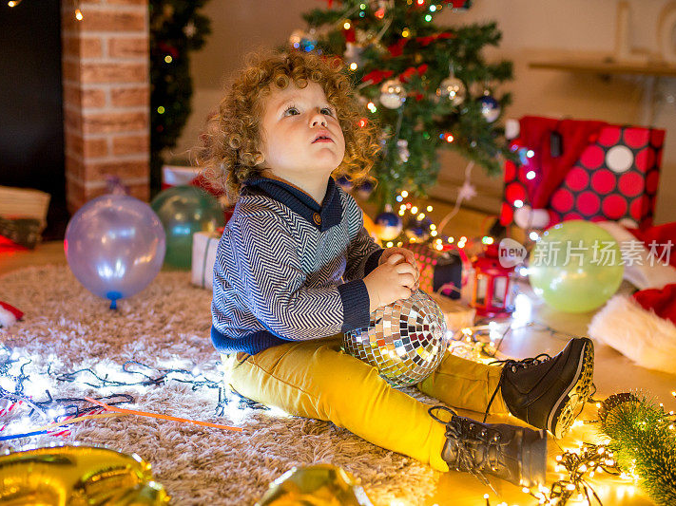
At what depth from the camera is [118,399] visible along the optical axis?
1.48m

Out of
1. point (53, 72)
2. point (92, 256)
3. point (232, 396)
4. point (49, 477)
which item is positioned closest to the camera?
point (49, 477)

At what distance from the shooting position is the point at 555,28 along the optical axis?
3.50m

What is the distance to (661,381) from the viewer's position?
1698 mm

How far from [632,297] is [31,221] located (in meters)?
2.00

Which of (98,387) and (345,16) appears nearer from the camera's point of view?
(98,387)

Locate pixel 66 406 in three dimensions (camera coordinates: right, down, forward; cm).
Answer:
(-52, 30, 142)

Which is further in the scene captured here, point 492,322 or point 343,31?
point 343,31

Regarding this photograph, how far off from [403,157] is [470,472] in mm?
1342

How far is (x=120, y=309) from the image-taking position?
1999 millimetres

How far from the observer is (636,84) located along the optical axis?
3231 mm

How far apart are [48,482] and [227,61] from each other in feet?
11.1

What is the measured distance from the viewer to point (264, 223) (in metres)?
1.38

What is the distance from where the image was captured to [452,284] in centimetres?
210

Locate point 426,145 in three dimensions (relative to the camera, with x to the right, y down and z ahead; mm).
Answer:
(290, -352, 2441)

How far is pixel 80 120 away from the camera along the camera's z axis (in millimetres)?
2799

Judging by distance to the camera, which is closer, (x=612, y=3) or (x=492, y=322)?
(x=492, y=322)

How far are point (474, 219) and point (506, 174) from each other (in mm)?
520

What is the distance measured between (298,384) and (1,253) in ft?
5.23

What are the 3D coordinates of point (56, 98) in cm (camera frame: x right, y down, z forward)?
(-114, -63, 301)

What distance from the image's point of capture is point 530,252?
2330 mm

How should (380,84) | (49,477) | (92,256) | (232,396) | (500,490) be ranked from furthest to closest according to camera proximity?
(380,84) > (92,256) > (232,396) > (500,490) > (49,477)

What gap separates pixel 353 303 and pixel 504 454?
0.36 meters
